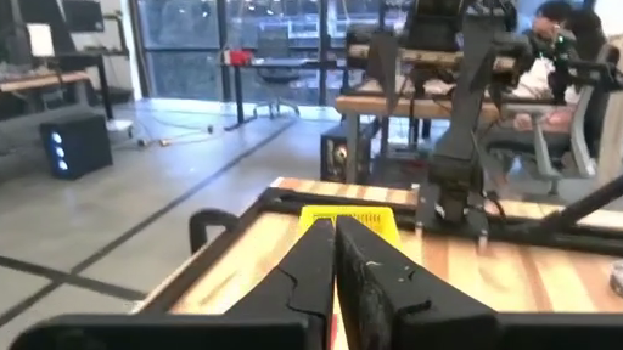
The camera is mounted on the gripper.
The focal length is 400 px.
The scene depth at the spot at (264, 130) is 460 cm.
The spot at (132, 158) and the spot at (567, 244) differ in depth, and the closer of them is the spot at (567, 244).
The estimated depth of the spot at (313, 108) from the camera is 487 cm.
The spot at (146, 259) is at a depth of 218 cm.
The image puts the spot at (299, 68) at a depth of 460 cm.
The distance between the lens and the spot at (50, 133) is 316 cm.
